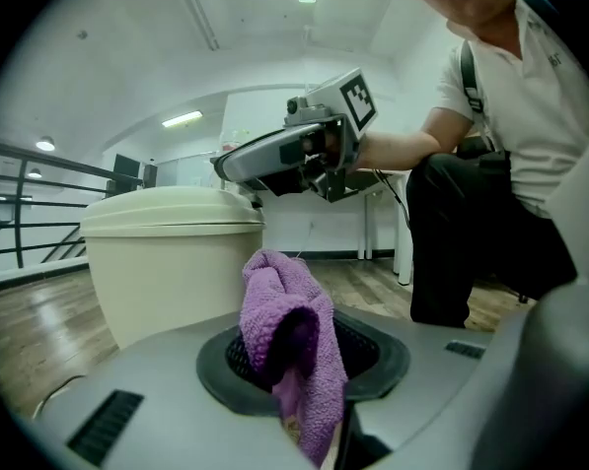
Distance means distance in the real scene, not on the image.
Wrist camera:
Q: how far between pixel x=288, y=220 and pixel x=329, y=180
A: About 131.3 centimeters.
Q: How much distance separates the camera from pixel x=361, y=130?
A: About 13.8 centimeters.
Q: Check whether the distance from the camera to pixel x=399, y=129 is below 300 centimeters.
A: Yes.
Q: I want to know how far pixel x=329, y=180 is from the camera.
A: About 17.5 centimeters.
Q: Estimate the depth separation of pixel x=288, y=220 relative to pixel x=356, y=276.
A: About 49.3 centimeters.
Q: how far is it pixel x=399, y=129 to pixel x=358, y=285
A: About 187.1 centimeters.
